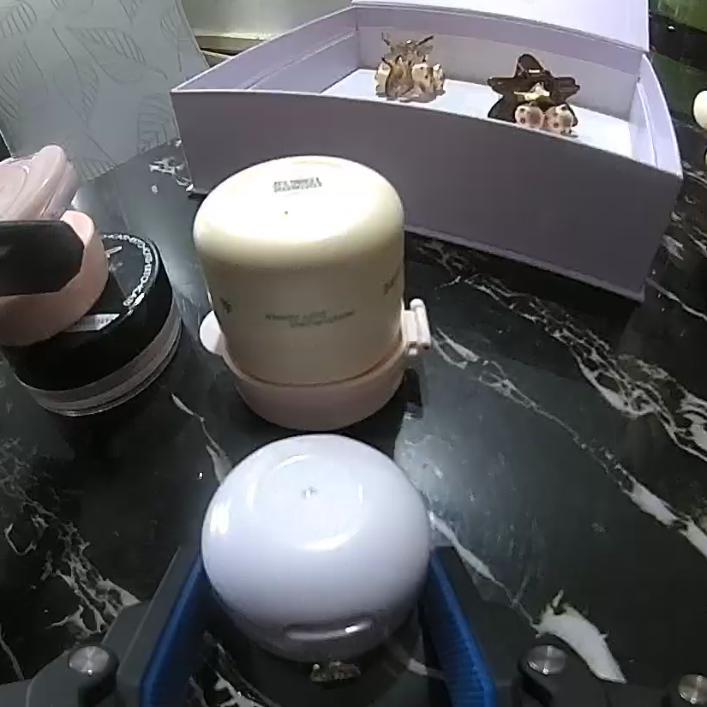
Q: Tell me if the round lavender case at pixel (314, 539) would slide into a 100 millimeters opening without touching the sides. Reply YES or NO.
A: YES
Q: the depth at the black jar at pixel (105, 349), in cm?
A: Close to 15.5 centimeters.
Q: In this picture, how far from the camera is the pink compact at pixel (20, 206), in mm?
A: Estimated at 112 millimeters.
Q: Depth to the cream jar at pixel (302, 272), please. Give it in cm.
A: Its depth is about 11.1 centimeters.
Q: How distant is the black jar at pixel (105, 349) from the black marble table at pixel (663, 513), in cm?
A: Close to 17.9 centimeters.
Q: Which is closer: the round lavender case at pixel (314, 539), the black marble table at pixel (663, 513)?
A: The nearer one is the round lavender case.
